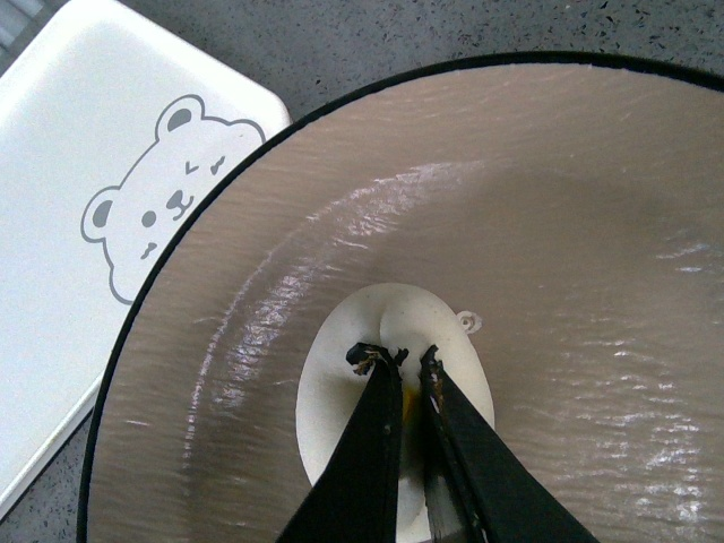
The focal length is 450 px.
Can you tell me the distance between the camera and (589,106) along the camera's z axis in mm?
119

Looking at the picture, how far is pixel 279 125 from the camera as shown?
0.214 m

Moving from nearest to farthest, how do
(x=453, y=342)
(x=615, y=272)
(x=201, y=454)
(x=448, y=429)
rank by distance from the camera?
(x=448, y=429) < (x=453, y=342) < (x=615, y=272) < (x=201, y=454)

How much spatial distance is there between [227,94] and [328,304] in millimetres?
154

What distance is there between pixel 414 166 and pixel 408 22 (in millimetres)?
112

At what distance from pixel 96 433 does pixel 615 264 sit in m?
0.161

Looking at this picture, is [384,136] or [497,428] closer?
[497,428]

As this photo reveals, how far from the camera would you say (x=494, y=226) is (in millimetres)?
138

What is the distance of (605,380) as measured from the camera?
0.379ft

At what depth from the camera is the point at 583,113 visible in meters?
0.120

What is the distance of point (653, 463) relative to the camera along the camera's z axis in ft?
0.348

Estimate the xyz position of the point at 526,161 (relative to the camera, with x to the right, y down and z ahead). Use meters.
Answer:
(0.049, -0.035, 0.133)

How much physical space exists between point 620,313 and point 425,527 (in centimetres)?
7.5

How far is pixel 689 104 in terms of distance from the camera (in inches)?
4.15

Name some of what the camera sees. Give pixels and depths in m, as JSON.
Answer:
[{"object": "bun", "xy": [341, 396], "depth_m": 0.098}, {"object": "plate", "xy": [543, 226], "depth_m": 0.132}]

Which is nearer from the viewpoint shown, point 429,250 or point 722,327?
point 722,327

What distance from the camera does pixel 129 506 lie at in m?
0.134

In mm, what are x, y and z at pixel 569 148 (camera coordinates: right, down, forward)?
(58, -36, 126)
